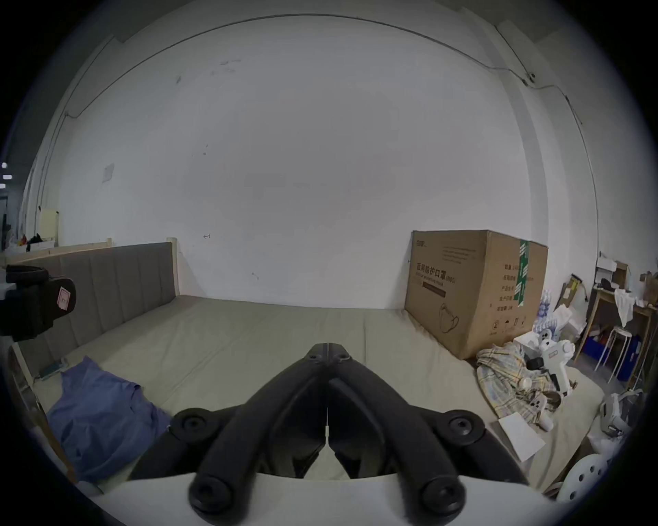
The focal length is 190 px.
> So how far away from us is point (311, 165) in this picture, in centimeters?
101.5
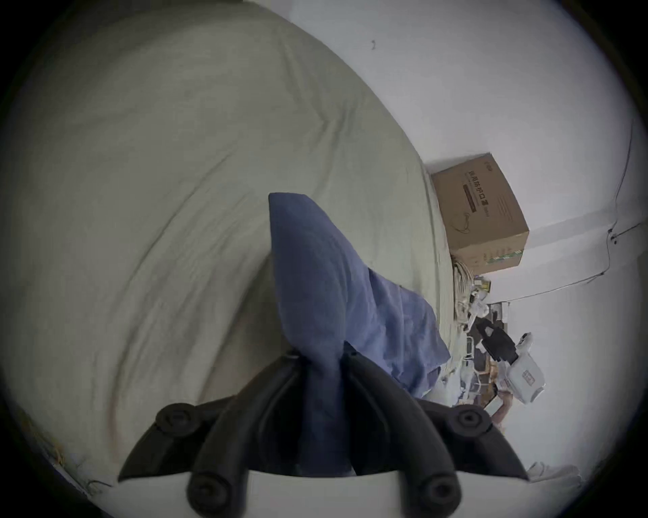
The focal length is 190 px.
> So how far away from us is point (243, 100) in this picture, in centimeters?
16.1
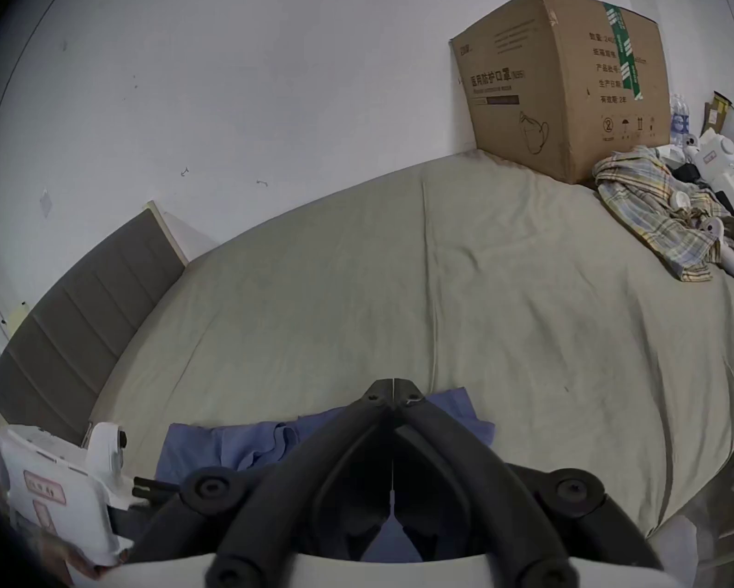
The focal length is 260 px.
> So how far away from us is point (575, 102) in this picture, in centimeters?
34.2
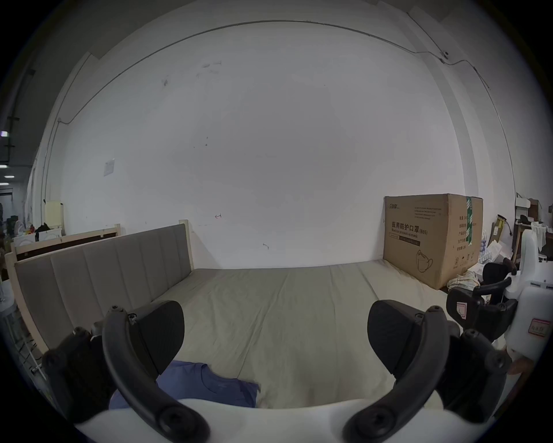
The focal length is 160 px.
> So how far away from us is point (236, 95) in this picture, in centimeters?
102.0
